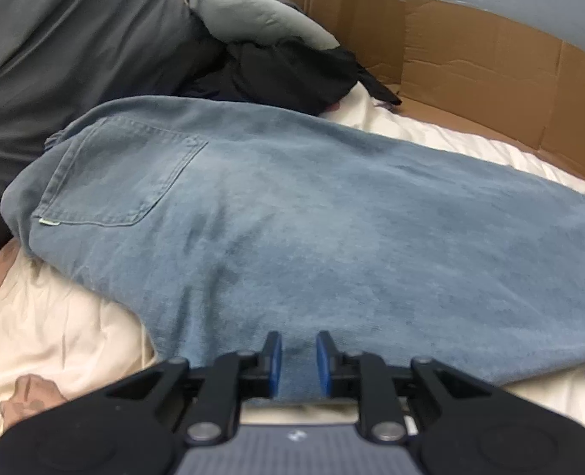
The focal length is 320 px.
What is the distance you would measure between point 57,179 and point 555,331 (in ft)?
1.494

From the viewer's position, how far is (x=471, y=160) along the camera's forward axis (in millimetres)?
302

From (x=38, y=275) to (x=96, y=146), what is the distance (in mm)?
148

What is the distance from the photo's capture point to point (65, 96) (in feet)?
1.037

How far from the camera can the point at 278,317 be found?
177mm

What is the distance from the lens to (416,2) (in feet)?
1.368

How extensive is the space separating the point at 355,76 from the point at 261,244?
0.284 metres

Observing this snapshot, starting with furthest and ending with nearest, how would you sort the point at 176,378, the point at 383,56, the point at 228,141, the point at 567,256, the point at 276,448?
the point at 383,56 > the point at 228,141 > the point at 567,256 > the point at 176,378 > the point at 276,448

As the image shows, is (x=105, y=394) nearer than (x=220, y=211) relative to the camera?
Yes

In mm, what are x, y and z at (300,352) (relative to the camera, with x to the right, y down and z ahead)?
(4, 62, 161)

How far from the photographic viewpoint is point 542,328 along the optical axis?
15.4cm

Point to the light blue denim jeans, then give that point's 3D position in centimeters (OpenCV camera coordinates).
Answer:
(342, 237), at (3.6, 0.0, 22.1)

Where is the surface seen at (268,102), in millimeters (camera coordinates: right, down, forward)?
(-29, -157, 338)

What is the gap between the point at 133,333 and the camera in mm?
185

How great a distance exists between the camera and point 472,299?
7.02 inches

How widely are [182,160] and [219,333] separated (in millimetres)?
182

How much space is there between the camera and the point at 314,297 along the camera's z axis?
18.6cm

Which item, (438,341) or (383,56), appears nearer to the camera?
(438,341)

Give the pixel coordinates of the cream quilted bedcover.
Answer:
[67,331]
